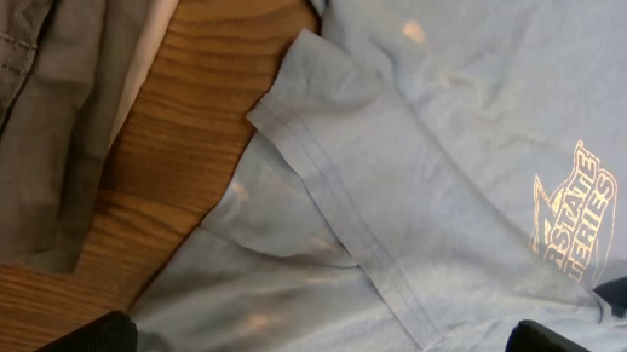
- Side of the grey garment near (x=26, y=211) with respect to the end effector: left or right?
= left
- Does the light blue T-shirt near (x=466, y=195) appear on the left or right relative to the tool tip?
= right
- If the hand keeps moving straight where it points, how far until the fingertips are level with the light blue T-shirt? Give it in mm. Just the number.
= 126
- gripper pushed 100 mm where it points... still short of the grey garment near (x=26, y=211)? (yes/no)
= no
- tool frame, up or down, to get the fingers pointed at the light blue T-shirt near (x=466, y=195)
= down
